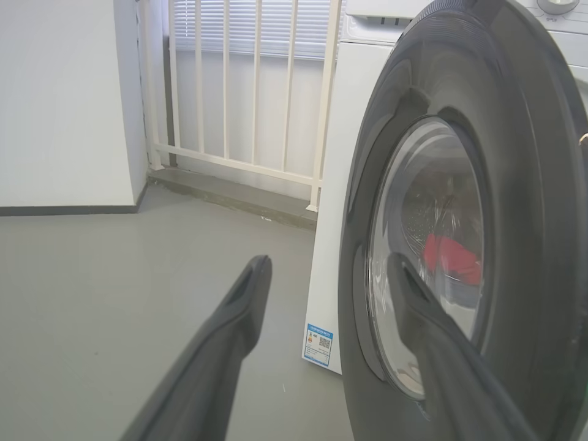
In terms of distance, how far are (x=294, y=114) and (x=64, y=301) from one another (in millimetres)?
1184

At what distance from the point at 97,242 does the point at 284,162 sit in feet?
3.04

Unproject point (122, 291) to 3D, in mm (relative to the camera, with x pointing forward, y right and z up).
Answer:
(1031, -560, -238)

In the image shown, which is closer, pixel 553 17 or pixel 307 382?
pixel 553 17

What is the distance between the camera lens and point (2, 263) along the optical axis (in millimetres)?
1150

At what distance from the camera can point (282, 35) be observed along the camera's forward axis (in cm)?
140.0

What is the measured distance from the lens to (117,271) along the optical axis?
1.15 metres

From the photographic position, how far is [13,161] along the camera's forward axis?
148.3 centimetres

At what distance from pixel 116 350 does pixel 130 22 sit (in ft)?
4.98

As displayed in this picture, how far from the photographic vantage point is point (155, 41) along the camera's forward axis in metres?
1.72

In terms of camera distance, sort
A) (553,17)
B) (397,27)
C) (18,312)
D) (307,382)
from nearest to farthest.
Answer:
(553,17)
(397,27)
(307,382)
(18,312)

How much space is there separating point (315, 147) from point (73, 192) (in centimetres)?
122.5

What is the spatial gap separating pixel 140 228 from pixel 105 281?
1.569ft

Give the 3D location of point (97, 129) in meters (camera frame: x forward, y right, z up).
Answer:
(1.504, -0.916, 0.424)

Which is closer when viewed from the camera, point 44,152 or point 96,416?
point 96,416

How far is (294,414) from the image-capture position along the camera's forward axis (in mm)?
634

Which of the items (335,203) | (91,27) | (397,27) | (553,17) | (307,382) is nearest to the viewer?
(553,17)

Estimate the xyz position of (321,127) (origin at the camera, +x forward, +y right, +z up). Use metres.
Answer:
(1.420, 0.132, 0.434)

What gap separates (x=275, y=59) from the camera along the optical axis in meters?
1.46

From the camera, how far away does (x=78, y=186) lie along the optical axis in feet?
5.21

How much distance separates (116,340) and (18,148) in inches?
47.37

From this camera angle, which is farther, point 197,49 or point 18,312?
point 197,49

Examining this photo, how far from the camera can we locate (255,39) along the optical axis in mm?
1452
